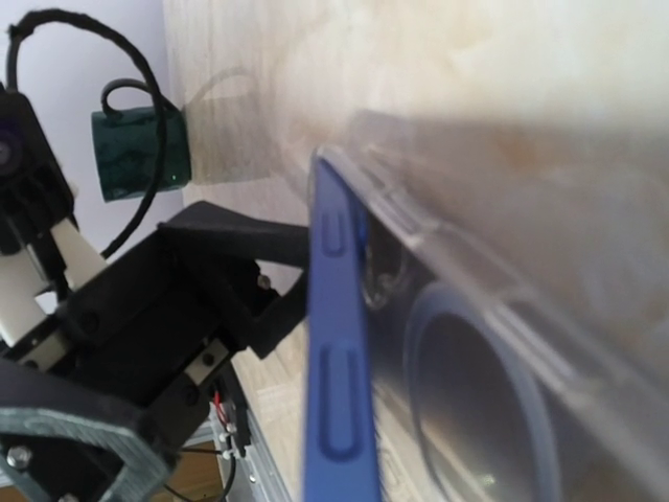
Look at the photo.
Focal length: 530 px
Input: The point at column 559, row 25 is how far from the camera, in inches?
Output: 2.7 in
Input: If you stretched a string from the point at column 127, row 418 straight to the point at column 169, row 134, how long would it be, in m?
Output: 0.407 m
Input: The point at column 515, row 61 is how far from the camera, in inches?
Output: 3.1 in
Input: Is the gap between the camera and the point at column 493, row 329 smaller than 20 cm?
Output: Yes
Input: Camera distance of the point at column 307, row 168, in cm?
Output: 18.1 cm
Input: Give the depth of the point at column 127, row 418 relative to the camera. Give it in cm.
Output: 10.7 cm
